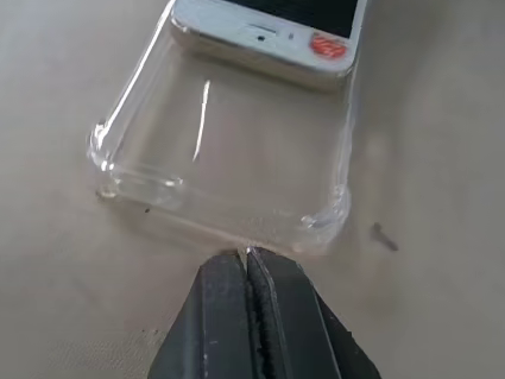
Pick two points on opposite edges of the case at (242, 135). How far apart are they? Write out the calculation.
Physical size ≈ 6.3 cm
Edges: (124, 90), (347, 175)
Apparent size = √((347 - 124)² + (175 - 90)²) = 239 px
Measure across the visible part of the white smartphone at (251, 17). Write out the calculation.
Physical size ≈ 5.8 cm
Edges: (171, 17), (363, 17)
Apparent size = 363 - 171 = 192 px
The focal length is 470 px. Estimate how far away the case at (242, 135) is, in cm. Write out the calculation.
Depth = focal length × physical size / apparent size = 470 × 6.3 / 239 = 12.4 cm
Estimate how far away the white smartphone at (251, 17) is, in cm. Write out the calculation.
Depth = focal length × physical size / apparent size = 470 × 5.8 / 192 = 14.2 cm
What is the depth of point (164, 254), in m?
0.108
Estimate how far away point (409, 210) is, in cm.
12.0
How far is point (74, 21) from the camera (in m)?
0.139
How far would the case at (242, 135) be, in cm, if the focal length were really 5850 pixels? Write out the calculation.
Depth = focal length × physical size / apparent size = 5850 × 6.3 / 239 = 154.2 cm
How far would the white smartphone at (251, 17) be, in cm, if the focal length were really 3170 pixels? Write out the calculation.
Depth = focal length × physical size / apparent size = 3170 × 5.8 / 192 = 95.8 cm
